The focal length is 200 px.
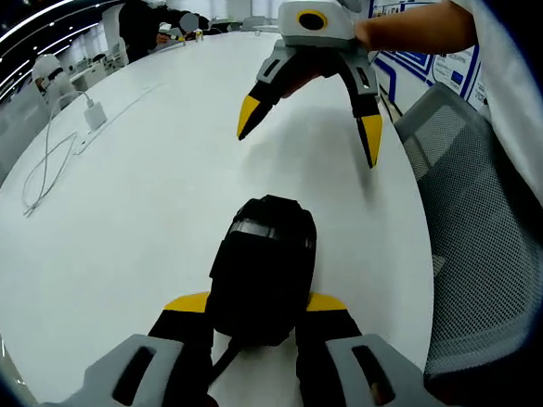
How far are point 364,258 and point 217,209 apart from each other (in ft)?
0.50

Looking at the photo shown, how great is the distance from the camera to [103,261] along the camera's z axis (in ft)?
0.46

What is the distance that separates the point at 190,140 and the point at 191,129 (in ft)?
0.10

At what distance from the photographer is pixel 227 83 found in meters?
0.38

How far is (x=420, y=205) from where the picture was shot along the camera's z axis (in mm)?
214

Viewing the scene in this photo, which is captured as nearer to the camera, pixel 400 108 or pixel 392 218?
pixel 392 218

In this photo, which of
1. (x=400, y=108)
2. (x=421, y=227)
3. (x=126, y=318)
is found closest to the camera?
(x=126, y=318)

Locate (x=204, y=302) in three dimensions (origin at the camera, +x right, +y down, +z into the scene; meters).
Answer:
(-0.034, 0.051, 0.087)

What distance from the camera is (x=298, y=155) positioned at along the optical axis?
24.4 cm

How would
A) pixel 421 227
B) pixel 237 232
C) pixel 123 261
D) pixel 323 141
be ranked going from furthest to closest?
pixel 323 141 > pixel 421 227 > pixel 123 261 > pixel 237 232

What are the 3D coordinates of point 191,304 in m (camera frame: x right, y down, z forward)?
(-0.040, 0.052, 0.084)

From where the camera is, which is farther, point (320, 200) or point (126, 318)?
point (320, 200)

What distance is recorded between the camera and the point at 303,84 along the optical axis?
21.0 cm

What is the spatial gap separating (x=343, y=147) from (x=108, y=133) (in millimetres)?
430

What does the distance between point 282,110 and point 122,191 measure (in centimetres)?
27.8

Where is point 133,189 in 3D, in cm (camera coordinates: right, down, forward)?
(-16.8, -1.7, 19.6)

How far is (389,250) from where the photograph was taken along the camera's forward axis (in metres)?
0.17

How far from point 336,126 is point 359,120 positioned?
13.7 centimetres

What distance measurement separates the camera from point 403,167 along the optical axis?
255 mm

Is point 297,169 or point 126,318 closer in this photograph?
point 126,318

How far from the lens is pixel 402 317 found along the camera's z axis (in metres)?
0.13

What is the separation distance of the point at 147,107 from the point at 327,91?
40.4 centimetres

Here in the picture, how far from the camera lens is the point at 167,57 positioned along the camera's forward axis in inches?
25.82
